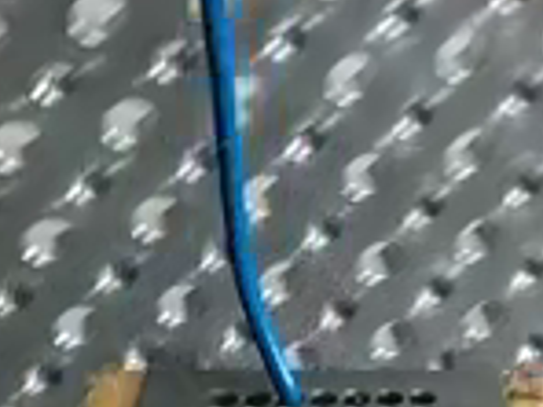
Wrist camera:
Operator: For my depth test, please say which of the spot at pixel <27, 16> and the spot at pixel <5, 383> is the farther object.
Robot: The spot at pixel <5, 383> is the farther one.
Operator: Find the depth of the spot at pixel <339, 137>. (in centimeters) No need to be exact.
Robot: About 20 centimeters from the camera.
Operator: How far does the spot at pixel <225, 339> lie from the point of view of this shot (centimeters)? No need to be exact.
Robot: I'd estimate 22 centimeters.
Operator: Find the depth of the spot at pixel <5, 386>. (in centimeters) No need to be exact.
Robot: Around 22 centimeters.
Operator: what is distance between the spot at pixel <5, 386> and the spot at pixel <27, 16>
(in centimeters) No need to be exact.
Robot: Estimated: 8 centimeters.
Operator: Quick one: depth of the spot at pixel <445, 236> (centimeters)? No need to be exact.
Robot: The camera is 21 centimeters from the spot at pixel <445, 236>.
